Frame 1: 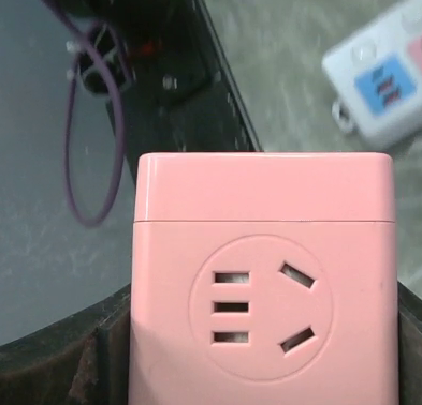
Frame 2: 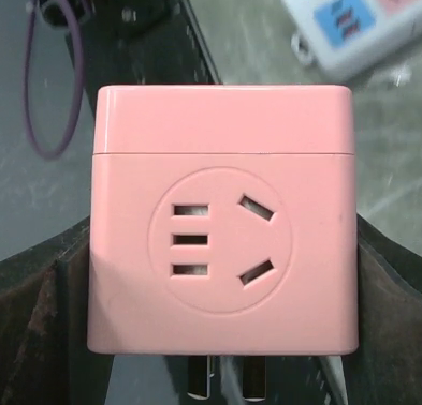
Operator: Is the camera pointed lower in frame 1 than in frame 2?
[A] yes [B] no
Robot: [B]
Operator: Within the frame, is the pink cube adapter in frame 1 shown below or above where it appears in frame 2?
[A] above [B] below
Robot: [B]
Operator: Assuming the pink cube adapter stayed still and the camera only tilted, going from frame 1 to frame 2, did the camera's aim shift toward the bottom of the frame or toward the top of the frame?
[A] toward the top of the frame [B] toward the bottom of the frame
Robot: [B]
